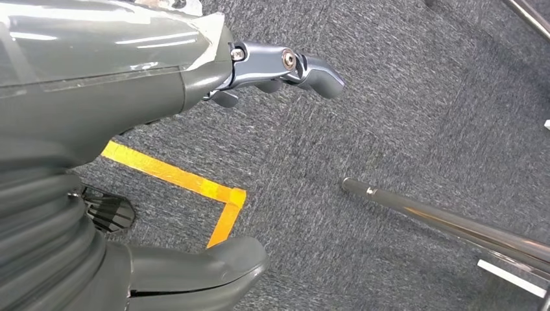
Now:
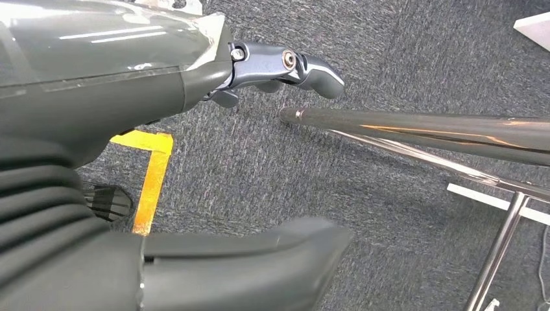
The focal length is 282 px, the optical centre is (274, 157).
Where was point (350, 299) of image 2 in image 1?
out of view
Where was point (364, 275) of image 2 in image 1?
out of view
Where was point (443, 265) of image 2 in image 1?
out of view
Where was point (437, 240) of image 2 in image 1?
out of view
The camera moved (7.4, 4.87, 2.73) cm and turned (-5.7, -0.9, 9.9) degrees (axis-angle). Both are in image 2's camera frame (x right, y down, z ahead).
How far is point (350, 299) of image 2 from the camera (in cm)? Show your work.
In image 1: out of view, so can't triangulate
Depth ≈ 97.6 cm
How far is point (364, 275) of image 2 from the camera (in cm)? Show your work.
In image 1: out of view, so can't triangulate
Depth ≈ 96.4 cm
